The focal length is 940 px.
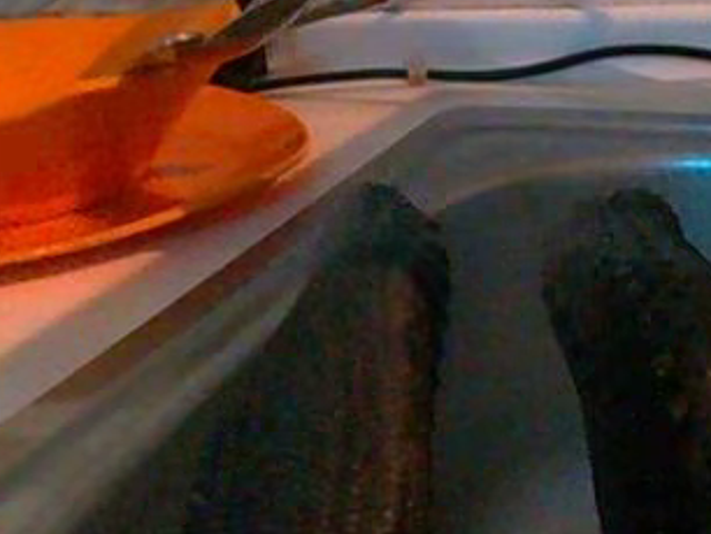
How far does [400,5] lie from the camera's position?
491 millimetres

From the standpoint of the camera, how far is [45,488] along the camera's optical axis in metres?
0.224

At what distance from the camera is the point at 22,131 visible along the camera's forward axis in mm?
317

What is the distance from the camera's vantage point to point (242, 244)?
1.102 feet

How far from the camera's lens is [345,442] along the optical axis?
0.216 feet

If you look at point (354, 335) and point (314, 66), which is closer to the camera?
point (354, 335)

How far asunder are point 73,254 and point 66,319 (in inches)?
2.10

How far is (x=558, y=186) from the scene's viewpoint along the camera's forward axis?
0.367 meters

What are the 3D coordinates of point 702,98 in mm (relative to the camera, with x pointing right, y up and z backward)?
(159, 77, -405)

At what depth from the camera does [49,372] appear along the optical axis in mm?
271

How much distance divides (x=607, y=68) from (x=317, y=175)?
0.162 meters

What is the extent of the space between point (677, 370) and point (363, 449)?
2.4 centimetres

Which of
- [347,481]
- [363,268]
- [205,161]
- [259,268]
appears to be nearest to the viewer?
[347,481]

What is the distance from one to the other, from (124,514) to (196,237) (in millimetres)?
133

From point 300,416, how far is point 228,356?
8.17 inches

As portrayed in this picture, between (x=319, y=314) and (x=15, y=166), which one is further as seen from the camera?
(x=15, y=166)

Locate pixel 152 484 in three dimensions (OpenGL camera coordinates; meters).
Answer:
(-0.050, -0.053, -0.242)

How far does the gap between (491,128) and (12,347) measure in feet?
0.713

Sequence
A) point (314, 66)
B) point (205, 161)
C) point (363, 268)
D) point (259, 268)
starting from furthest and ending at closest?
1. point (314, 66)
2. point (205, 161)
3. point (259, 268)
4. point (363, 268)

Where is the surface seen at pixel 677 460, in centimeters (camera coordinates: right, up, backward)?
(2.3, -1.4, -6.6)

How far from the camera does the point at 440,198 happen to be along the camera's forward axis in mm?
357

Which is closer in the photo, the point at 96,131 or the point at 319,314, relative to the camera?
the point at 319,314

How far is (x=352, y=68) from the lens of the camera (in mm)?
509
